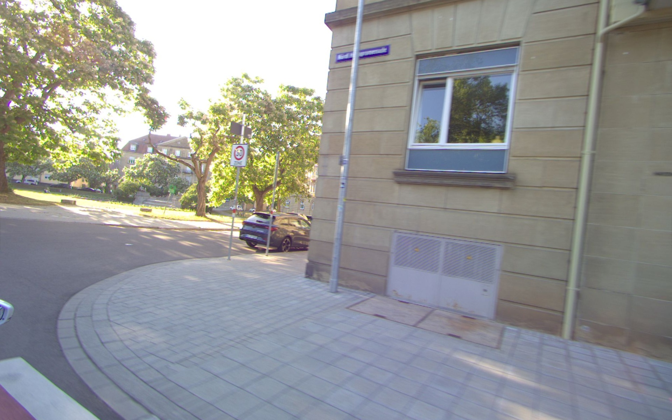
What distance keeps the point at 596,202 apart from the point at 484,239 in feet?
5.31

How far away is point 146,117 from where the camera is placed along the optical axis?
75.1ft

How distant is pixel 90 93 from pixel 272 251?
20.2m

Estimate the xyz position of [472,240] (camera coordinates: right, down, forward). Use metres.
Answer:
(2.31, 0.34, 5.92)

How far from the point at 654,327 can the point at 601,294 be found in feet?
2.23

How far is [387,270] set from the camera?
261 inches

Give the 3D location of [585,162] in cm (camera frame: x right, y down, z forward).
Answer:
(371, -82, 517)

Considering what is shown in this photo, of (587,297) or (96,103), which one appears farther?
(96,103)

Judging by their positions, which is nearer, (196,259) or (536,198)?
(536,198)

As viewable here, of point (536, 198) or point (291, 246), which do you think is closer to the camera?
point (536, 198)

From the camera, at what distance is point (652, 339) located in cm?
469

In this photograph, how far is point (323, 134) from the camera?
7520mm

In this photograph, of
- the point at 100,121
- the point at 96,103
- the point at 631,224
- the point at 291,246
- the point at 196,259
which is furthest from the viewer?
the point at 96,103

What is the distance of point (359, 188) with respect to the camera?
7018 millimetres

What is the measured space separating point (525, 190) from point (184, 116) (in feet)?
70.5

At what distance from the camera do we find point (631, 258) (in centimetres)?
485

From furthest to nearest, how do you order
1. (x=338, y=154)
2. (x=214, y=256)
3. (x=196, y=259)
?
(x=214, y=256)
(x=196, y=259)
(x=338, y=154)

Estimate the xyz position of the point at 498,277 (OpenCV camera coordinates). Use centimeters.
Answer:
(265, 92, 570)

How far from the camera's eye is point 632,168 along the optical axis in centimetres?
489

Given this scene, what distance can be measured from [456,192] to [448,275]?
4.65 ft

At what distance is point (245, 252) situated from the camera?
11.9m

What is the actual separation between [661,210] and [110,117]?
32.2 meters

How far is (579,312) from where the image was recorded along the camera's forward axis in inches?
201
